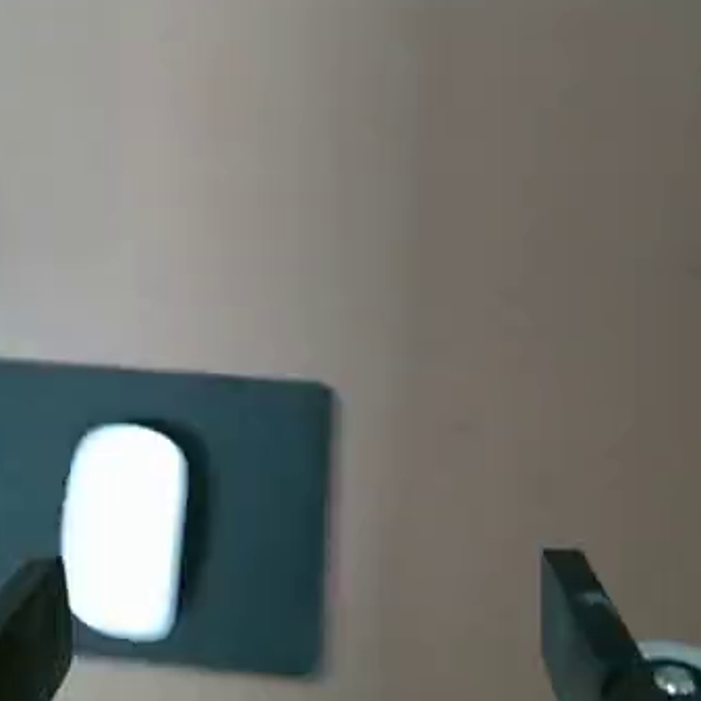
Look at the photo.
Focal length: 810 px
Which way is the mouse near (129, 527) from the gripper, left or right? left
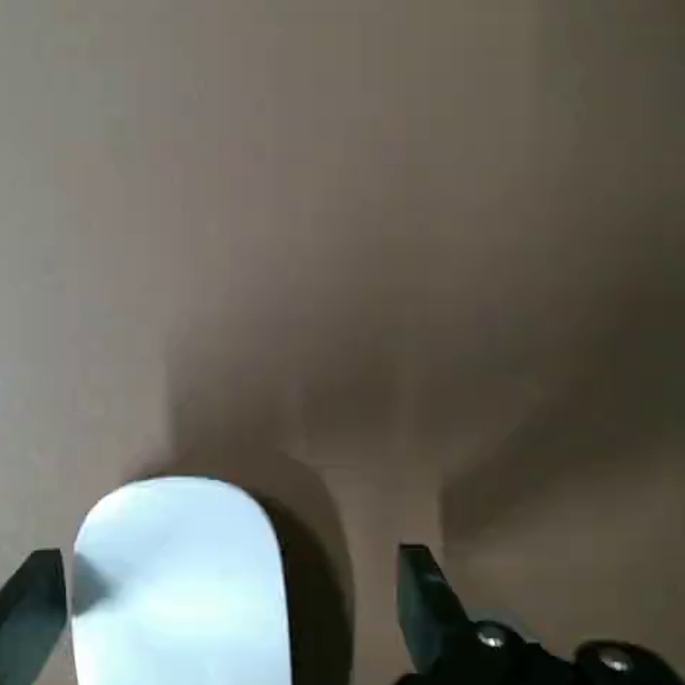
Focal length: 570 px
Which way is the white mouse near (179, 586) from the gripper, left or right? left
